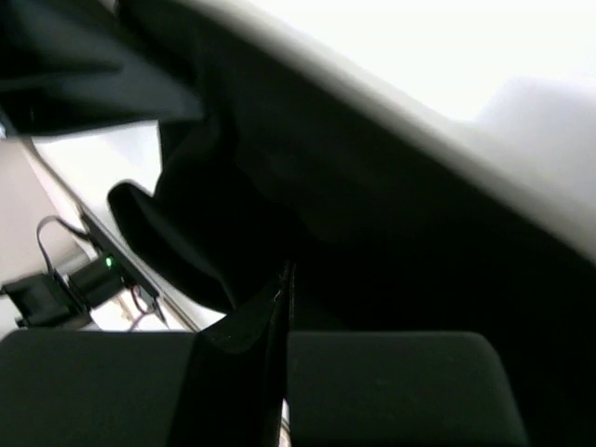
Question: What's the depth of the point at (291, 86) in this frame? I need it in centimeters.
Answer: 11.9 centimeters

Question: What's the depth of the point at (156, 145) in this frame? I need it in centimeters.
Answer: 22.4 centimeters

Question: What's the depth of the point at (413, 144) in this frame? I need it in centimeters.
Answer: 10.0 centimeters

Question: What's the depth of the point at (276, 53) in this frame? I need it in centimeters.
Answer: 11.7 centimeters

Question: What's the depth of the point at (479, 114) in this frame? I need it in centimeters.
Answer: 8.4 centimeters

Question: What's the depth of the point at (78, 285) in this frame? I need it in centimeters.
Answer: 47.8 centimeters

